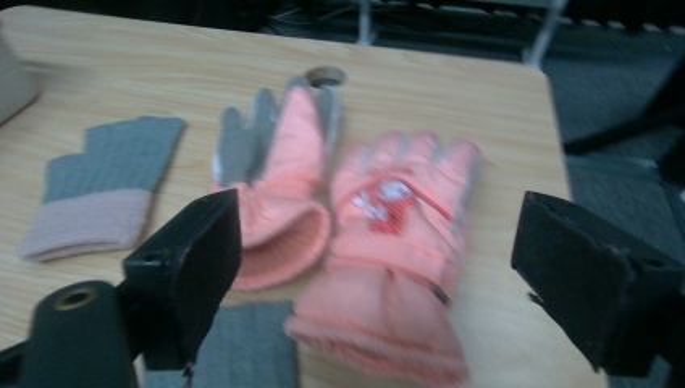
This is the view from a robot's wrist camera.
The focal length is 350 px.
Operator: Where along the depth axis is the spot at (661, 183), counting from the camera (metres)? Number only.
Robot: 1.061
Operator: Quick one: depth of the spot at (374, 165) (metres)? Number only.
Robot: 0.258
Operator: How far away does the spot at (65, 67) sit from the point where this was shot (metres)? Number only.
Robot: 0.435
